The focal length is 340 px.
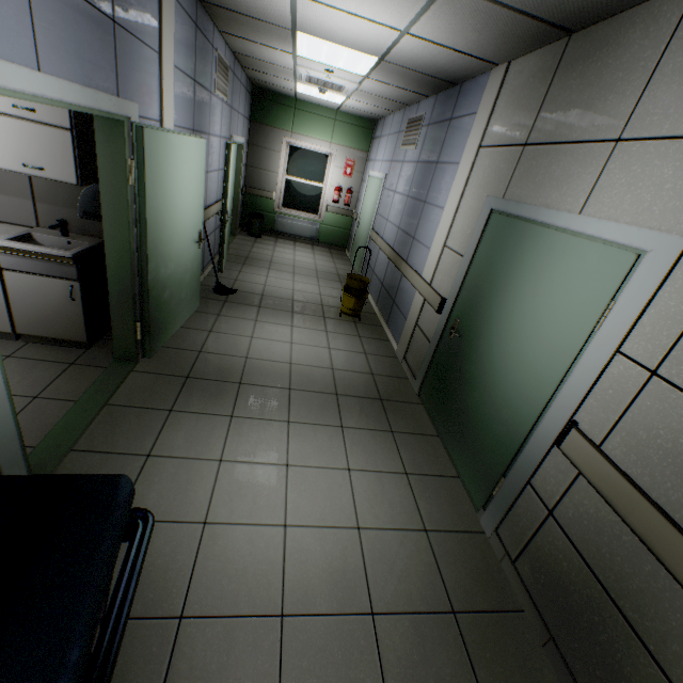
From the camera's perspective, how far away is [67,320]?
3.17 m

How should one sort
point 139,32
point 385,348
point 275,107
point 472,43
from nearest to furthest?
point 139,32 → point 472,43 → point 385,348 → point 275,107

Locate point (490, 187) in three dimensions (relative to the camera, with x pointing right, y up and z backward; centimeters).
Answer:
(138, 143, -316)

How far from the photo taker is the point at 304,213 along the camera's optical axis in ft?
31.0

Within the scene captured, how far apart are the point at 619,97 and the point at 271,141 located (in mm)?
8088

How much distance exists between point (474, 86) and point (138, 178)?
11.7 ft

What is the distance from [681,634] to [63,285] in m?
4.49

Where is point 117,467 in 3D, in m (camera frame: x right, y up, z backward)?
(-1.53, -0.86, -2.33)

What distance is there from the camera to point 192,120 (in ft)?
13.0

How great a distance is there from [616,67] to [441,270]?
2085 millimetres

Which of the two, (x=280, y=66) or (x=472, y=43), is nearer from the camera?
(x=472, y=43)

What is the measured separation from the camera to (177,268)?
367 centimetres

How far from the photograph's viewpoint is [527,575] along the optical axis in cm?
213

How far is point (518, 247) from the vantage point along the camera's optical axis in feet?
8.69

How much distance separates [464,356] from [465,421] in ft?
1.90

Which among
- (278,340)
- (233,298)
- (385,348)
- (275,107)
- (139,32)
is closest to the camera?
(139,32)

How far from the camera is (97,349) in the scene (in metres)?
3.41

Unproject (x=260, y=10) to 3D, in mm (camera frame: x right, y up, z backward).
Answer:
(-797, 3277, -3377)

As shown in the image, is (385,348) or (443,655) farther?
(385,348)

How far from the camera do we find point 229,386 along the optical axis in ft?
11.0

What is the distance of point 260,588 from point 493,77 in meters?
4.62

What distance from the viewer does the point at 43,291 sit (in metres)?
3.03

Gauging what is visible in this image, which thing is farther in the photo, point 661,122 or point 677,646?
point 661,122
